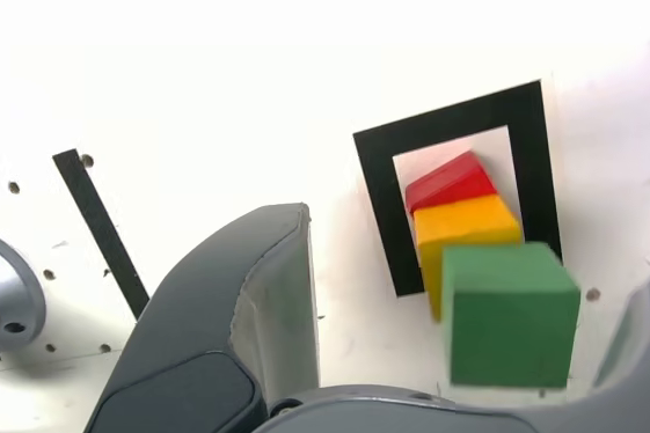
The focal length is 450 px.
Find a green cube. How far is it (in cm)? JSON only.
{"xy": [511, 300], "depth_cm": 15.1}
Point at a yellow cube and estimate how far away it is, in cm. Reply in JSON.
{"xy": [481, 220], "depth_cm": 19.1}
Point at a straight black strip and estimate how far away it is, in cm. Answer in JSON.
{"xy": [81, 188], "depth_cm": 29.8}
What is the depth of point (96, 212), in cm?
30.4
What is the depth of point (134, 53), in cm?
25.7
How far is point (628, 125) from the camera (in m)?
0.23
